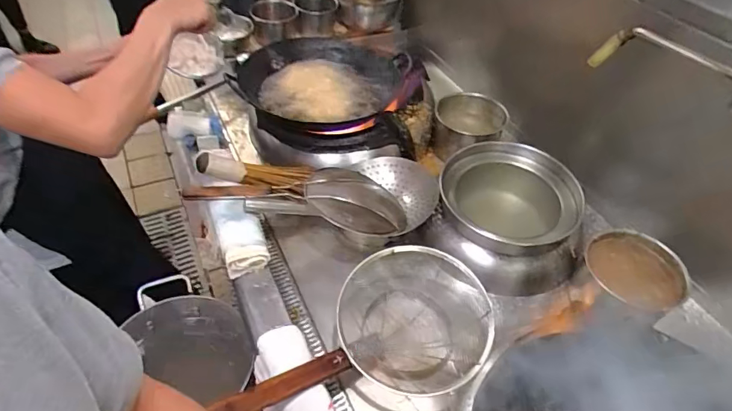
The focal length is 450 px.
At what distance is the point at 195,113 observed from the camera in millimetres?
1132

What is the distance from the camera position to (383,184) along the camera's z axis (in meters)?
1.14

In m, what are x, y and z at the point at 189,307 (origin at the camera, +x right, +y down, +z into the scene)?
(-0.406, 0.236, 1.036)

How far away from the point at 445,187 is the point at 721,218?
2.032 feet

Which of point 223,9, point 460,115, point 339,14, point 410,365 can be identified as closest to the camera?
point 410,365

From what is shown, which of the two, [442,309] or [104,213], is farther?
[104,213]

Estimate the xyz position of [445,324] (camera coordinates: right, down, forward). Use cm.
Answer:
(16.0, 24.0, 90.6)

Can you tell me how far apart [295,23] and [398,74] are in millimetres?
432

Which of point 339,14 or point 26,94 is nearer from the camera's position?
point 26,94

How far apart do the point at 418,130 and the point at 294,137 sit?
33.2 cm

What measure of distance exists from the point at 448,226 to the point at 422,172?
16.5cm

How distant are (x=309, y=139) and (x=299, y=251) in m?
0.29

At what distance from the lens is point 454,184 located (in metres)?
1.10

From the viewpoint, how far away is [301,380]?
2.431 feet

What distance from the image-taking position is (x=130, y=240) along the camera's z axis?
1040 millimetres

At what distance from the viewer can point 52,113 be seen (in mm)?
616

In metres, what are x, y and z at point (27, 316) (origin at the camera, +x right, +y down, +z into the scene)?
(-0.184, 0.060, 0.245)

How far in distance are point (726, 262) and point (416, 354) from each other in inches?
29.85

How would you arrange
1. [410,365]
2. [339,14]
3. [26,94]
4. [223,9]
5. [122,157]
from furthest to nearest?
[122,157], [339,14], [223,9], [410,365], [26,94]

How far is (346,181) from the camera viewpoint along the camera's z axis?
1048 millimetres

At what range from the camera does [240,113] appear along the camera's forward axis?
1.37 metres

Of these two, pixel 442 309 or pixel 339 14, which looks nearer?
pixel 442 309

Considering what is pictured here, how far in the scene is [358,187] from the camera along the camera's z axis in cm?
104.4
